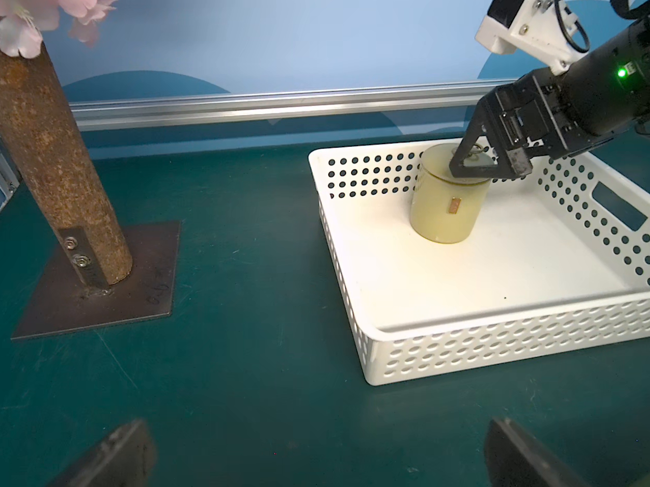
Q1. In which lateral direction, left or right, does the metal base plate at (65, 307) sit relative to the gripper?
A. right B. left
A1. B

Q2. The white perforated basket at (556, 278), left of the hand or right of it?
A. left B. right
A2. B

Q3. How far away along the pointing direction is the metal base plate at (65, 307) from the gripper fingertips?
A. 10.9 centimetres B. 38.9 centimetres C. 20.6 centimetres
A3. C

Q4. Moving forward 60 centimetres along where it's aimed, does the hand stay short of the white perforated basket at (556, 278)?
A. Yes B. No
A4. B

